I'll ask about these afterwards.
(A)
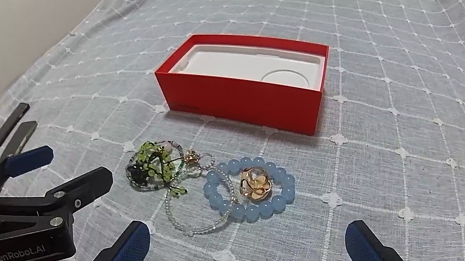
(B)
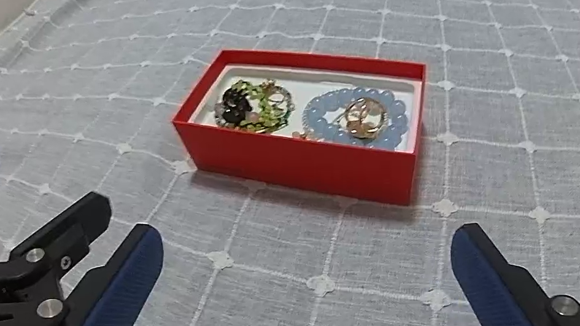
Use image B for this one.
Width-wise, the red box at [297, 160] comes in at 111 mm.
